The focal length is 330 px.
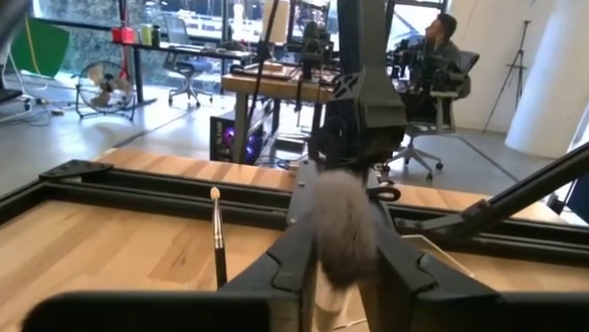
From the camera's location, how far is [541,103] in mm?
3710

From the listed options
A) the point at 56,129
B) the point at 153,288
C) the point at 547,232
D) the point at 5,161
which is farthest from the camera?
the point at 56,129

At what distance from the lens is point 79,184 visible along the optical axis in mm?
416

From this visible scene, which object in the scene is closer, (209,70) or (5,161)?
(5,161)

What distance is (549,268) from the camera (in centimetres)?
36.7

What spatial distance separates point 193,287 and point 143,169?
0.26 m

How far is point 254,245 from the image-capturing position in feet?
1.18

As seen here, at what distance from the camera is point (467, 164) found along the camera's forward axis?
3.24m

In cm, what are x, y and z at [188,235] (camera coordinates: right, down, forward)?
(-11.8, 7.8, 36.7)

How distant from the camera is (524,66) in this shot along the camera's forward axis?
3.97 m

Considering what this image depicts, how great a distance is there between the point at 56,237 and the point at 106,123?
353.9 centimetres

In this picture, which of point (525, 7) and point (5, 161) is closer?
point (5, 161)

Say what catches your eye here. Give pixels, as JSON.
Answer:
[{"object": "seated person", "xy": [440, 47]}]

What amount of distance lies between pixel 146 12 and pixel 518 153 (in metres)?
4.74

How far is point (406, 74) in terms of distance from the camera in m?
2.34

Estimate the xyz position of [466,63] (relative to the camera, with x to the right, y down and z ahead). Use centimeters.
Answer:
(131.8, -78.0, 243.7)

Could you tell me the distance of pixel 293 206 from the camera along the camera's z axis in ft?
1.29

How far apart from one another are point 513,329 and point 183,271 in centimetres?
31.8
